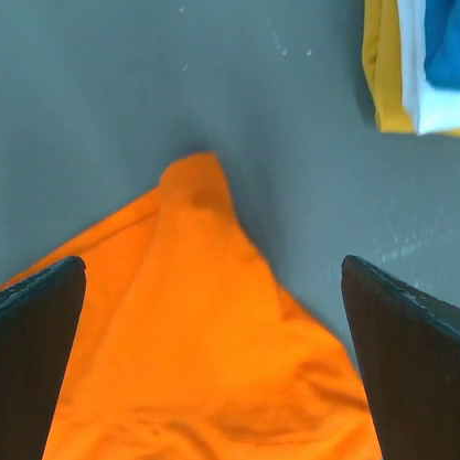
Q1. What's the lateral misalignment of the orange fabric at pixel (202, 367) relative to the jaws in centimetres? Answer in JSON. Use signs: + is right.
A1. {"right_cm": -0.7}

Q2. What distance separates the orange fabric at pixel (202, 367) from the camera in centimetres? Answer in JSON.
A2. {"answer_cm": 23.6}

